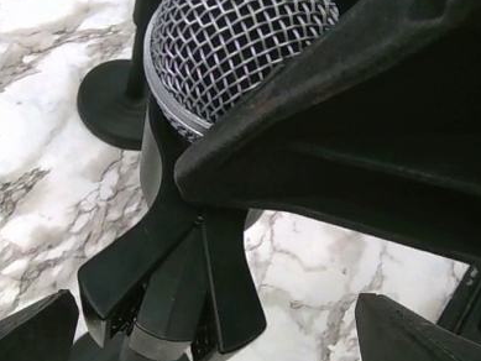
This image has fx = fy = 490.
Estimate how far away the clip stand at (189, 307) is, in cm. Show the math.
Actual span ≈ 4.9 cm
Edge pixels: (85, 264), (257, 336)
Span in the image = √((257 - 85)² + (336 - 264)²) = 186 px
Depth = focal length × actual span / span in the image = 490 × 4.9 / 186 = 12.9 cm
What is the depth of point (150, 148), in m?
0.139
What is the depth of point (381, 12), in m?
0.072
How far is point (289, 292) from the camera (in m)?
0.465
